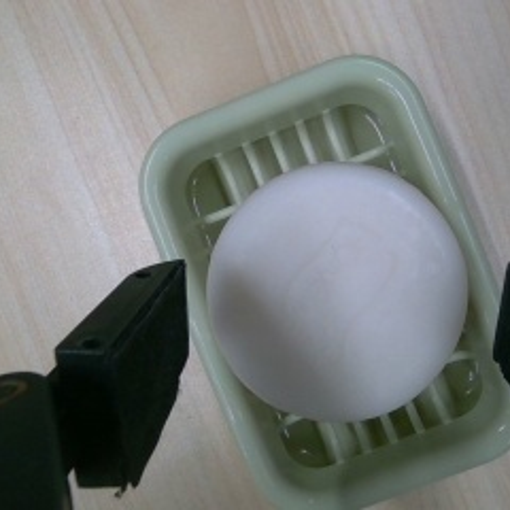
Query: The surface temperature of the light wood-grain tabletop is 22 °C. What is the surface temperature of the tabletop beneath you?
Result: The tabletop's surface temperature is 22 °C.
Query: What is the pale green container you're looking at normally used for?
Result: It holds a bar of soap and lets water drain away from it.
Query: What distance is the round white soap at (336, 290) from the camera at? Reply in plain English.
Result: The camera is 11.0 cm from the round white soap at (336, 290).
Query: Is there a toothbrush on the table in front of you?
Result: No, there isn't.
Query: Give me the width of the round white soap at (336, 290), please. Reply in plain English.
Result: Best guess: 6.3 cm.
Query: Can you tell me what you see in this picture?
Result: A round white bar of soap sits in a pale green ribbed dish on a light wood-grain surface, with black gripper fingers at the edges.
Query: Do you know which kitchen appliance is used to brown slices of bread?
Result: A toaster.
